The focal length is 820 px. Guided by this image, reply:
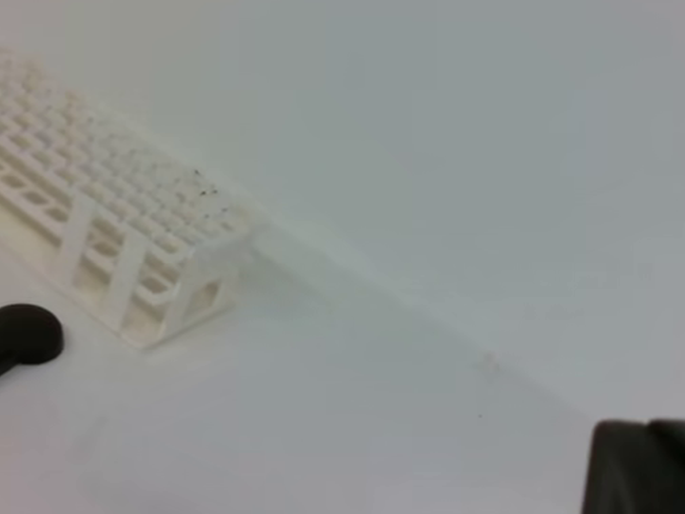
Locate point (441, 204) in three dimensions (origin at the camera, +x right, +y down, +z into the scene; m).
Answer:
(0.066, -0.035, 0.550)

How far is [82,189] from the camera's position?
42.3 centimetres

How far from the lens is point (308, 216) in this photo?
59.0 centimetres

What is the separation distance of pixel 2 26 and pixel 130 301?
0.333 metres

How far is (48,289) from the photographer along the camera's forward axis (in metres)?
0.445

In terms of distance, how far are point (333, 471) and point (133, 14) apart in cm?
36.4

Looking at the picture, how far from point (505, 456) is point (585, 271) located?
0.129 metres

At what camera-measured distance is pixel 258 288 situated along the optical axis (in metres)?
0.536

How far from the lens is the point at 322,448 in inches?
16.77

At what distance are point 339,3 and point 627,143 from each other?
197 millimetres

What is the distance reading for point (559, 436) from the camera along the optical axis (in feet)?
1.738

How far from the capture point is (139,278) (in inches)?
16.71

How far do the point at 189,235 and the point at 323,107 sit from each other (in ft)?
0.544

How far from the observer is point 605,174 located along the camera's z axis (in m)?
0.506

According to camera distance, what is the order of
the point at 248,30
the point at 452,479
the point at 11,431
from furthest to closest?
the point at 248,30 → the point at 452,479 → the point at 11,431

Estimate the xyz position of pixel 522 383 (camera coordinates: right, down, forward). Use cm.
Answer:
(12.2, 8.6, 56.7)

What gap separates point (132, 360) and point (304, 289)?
15.8cm

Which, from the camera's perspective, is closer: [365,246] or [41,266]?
[41,266]

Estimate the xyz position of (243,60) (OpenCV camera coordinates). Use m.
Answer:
(-0.068, -0.136, 0.570)

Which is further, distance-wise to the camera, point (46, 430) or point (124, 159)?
point (124, 159)

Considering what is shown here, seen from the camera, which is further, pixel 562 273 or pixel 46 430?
pixel 562 273

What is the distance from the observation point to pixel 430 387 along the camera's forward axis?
1.704 feet

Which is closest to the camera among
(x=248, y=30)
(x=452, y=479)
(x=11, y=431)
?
(x=11, y=431)
